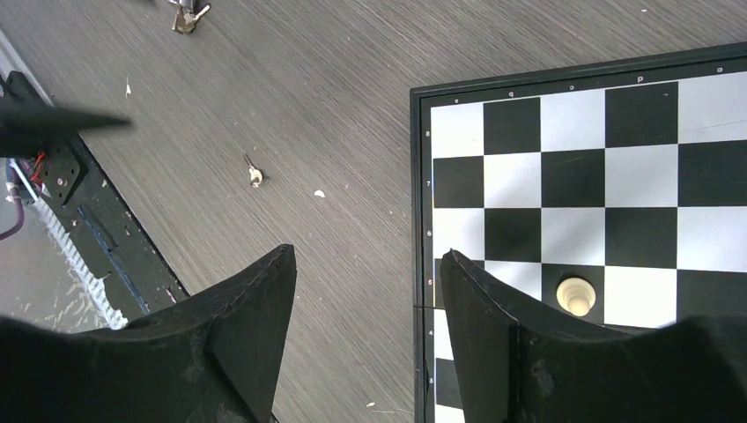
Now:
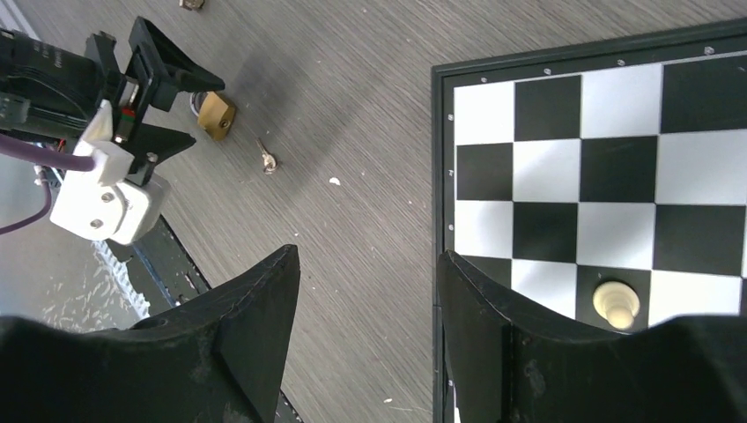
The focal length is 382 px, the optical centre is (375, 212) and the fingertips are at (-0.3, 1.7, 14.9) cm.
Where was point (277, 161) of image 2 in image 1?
[264, 175]
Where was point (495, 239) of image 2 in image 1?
[469, 242]
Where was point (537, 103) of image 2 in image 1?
[503, 121]
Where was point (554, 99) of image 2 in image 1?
[517, 118]
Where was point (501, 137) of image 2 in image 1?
[473, 151]
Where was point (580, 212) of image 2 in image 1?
[543, 217]
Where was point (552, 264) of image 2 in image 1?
[520, 264]
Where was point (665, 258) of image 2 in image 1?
[615, 255]
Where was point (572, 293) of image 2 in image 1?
[538, 289]
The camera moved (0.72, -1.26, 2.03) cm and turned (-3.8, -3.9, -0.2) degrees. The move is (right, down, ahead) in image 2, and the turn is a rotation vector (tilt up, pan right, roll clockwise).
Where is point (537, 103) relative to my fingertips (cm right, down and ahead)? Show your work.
Match in image 1: (503, 121)
Lens distortion: small, but there's too little parallax to triangulate reliably
Depth by eye ≈ 21.9 cm
Right of the camera = (x - centre x) × depth / focal length = (537 - 375) × 21.9 / 382 = 9.3 cm
Down from the camera = (y - centre y) × depth / focal length = (103 - 212) × 21.9 / 382 = -6.2 cm
From the fingertips = (right, down, depth) - fingertips = (9.3, -6.2, 21.9) - (-0.3, 1.7, 14.9) = (9.6, -7.9, 7.0) cm
If I closed now, would that point be between the fingertips? no
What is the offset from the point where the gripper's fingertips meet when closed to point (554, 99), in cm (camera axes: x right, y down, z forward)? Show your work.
Match in image 1: (517, 118)
Lens distortion: small, but there's too little parallax to triangulate reliably
Depth by eye ≈ 21.4 cm
Right of the camera = (x - centre x) × depth / focal length = (554 - 375) × 21.4 / 382 = 10.0 cm
Down from the camera = (y - centre y) × depth / focal length = (99 - 212) × 21.4 / 382 = -6.3 cm
From the fingertips = (right, down, depth) - fingertips = (10.0, -6.3, 21.4) - (-0.3, 1.7, 14.9) = (10.3, -8.0, 6.5) cm
If I closed now, would that point be between the fingertips? no
